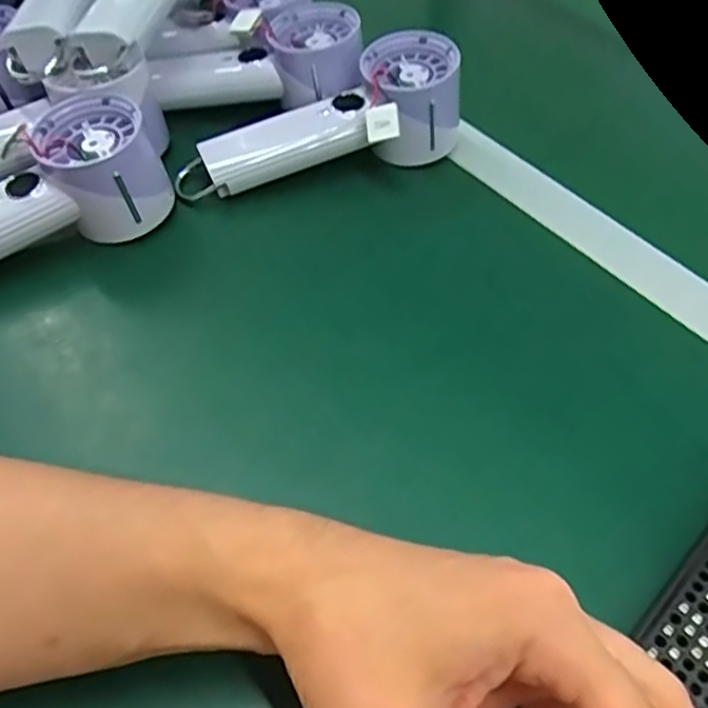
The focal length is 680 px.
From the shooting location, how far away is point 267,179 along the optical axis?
1.414ft

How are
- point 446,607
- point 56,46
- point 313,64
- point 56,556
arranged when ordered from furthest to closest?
point 313,64 > point 56,46 > point 56,556 > point 446,607

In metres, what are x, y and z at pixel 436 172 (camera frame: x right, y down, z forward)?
(0.056, -0.122, 0.457)

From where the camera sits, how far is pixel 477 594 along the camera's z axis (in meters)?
0.20

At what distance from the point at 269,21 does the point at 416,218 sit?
169 mm

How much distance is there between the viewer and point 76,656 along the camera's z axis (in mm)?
229

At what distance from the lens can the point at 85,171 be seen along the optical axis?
0.36 meters

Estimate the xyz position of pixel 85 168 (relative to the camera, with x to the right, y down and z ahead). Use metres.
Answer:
(-0.142, -0.099, 0.360)

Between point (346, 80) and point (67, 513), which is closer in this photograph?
point (67, 513)

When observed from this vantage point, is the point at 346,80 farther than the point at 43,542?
Yes

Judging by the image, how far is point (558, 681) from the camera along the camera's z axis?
0.19 meters

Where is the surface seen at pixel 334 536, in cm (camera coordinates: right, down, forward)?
(-0.6, 6.0, 22.3)

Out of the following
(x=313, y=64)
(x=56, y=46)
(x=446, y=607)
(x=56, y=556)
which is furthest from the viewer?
(x=313, y=64)

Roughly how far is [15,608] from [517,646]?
15.5 cm

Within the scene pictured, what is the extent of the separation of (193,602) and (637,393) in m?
0.25

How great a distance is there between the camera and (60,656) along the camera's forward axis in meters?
0.23

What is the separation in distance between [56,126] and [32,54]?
5.3cm

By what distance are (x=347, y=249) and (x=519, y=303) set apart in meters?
0.10

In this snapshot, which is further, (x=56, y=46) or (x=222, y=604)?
(x=56, y=46)

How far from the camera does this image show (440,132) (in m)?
0.44

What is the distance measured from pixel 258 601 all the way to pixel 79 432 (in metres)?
0.16

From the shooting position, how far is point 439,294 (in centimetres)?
38.4

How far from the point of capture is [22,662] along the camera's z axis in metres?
0.23
